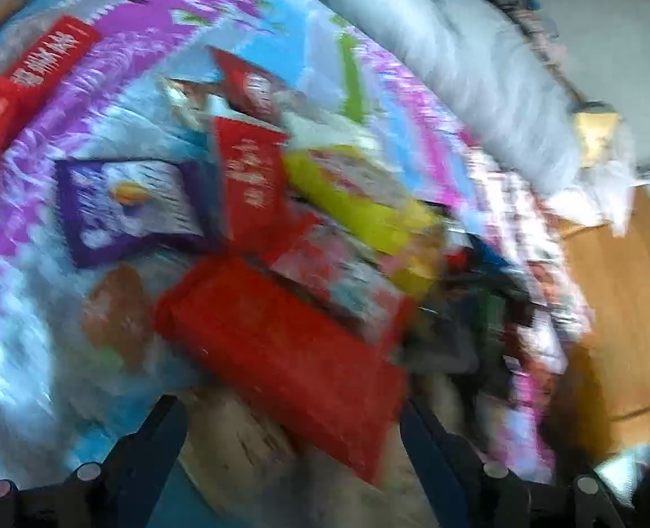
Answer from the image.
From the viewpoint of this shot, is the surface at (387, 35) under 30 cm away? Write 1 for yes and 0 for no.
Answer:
0
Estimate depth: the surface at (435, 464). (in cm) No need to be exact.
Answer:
8 cm.
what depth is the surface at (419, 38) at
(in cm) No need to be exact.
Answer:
66 cm.
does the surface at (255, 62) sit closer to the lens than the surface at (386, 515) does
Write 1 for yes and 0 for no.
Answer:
0
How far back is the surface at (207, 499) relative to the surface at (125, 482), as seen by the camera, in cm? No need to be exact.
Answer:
5 cm.
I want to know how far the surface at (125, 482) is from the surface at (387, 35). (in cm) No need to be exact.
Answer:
86 cm.
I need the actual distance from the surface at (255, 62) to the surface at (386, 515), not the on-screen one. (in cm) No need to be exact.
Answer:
35 cm.
